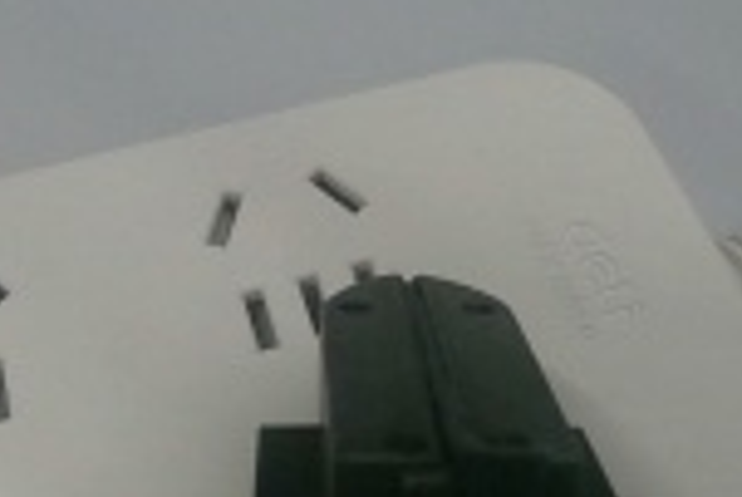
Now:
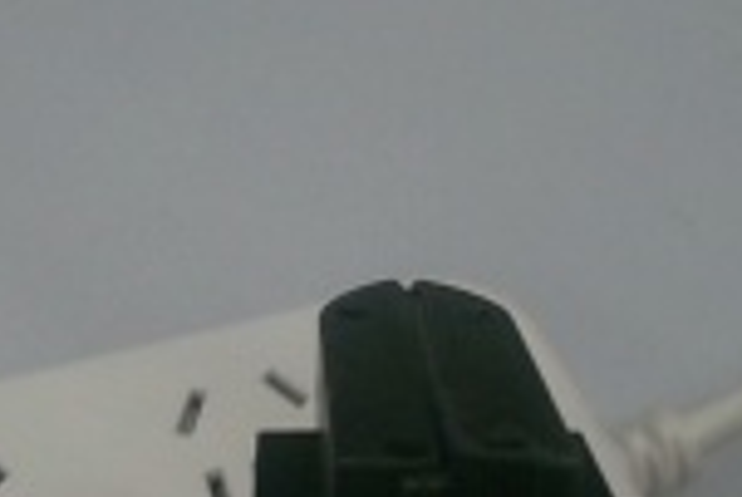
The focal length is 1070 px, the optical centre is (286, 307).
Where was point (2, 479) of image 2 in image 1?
[1, 298]
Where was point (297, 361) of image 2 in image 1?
[352, 159]
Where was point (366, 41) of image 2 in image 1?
out of view
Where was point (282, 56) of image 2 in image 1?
out of view
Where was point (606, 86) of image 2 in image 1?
out of view
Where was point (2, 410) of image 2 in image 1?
out of view
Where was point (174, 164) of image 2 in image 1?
out of view
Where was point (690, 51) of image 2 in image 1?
out of view
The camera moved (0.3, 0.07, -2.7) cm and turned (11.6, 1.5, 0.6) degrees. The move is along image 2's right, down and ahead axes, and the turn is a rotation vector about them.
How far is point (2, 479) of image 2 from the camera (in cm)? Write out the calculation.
In image 1: (1, 298)
Lens distortion: small
Corrected for the turn = (1, 298) rotated by (-11.6, -1.5, -0.6) degrees = (-34, 521)
Disparity in y = 521 - 479 = 42 px
Pixels from centre = 521 - 307 = 214 px
Depth = (focal length * move down - pixels from centre * move ahead) / disparity = (1070 * 0.07 - 214 * (-2.7)) / 42 = (74.9 - (-577.8)) / 42 = 652.7 / 42 = 15.5 cm
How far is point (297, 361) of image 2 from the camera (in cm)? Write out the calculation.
In image 1: (352, 159)
Lens distortion: small
Corrected for the turn = (352, 159) rotated by (-11.6, -1.5, -0.6) degrees = (323, 376)
Disparity in x = 323 - 297 = 26 px
Pixels from centre = 323 - 286 = 37 px
Depth = (focal length * move right - pixels from centre * move ahead) / disparity = (1070 * 0.3 - 37 * (-2.7)) / 26 = (321 - (-99.9)) / 26 = 420.9 / 26 = 16.2 cm
